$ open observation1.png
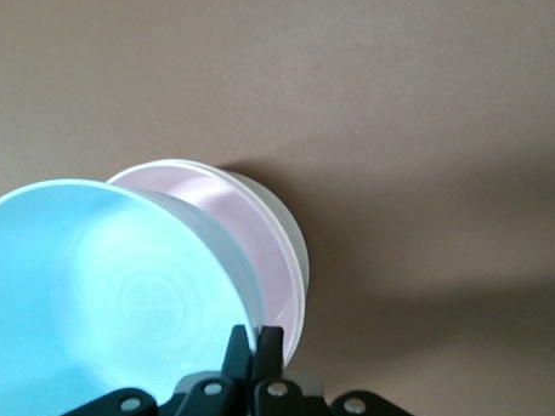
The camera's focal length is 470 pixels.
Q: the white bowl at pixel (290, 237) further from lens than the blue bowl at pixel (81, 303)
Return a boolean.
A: True
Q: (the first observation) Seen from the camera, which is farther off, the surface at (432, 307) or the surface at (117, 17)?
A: surface at (117, 17)
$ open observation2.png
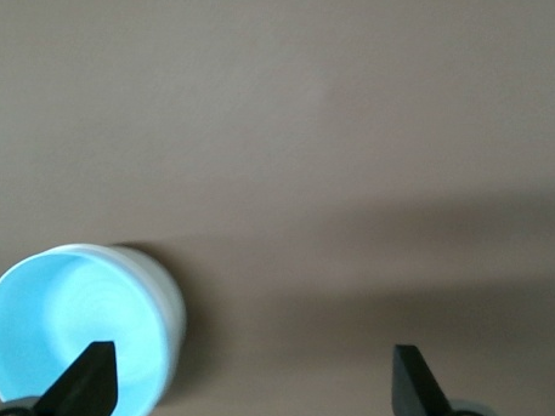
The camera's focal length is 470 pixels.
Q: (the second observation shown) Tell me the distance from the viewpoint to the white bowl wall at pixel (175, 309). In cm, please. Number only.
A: 32.1
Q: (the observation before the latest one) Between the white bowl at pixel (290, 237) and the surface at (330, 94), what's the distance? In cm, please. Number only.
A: 7.4
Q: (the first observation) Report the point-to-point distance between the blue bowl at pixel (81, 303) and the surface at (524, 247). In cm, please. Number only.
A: 19.8
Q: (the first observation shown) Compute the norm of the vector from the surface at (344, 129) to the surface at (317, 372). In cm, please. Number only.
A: 13.3
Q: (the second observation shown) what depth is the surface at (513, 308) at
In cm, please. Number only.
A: 29.5
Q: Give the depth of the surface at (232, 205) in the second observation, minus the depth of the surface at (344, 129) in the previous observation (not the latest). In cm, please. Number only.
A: 9.1
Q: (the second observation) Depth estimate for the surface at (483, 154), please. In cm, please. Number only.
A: 28.8
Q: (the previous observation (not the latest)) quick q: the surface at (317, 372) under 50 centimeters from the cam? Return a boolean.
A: True
